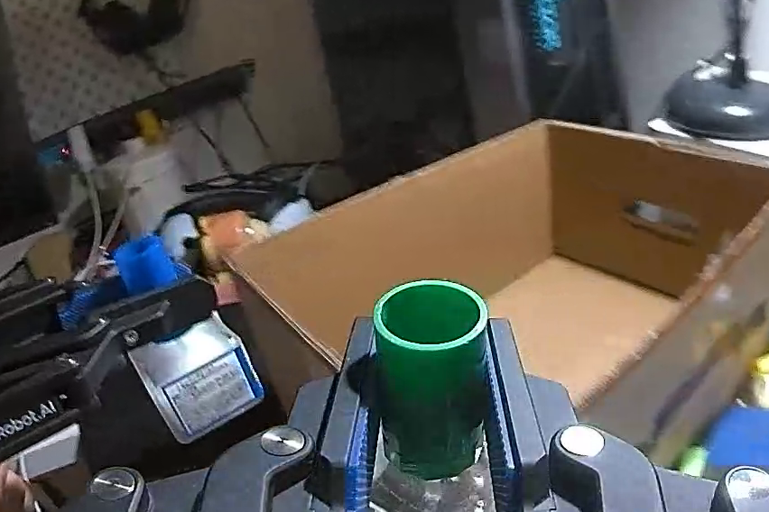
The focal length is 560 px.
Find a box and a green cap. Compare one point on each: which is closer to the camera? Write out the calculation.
Box: pixel (634, 262), depth: about 52.0 cm
Green cap: pixel (429, 324), depth: about 10.9 cm
Compare the depths: 10.9 < 52.0
Answer: green cap
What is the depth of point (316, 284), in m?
0.43
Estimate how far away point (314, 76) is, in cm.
105.5
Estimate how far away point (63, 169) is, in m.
0.80
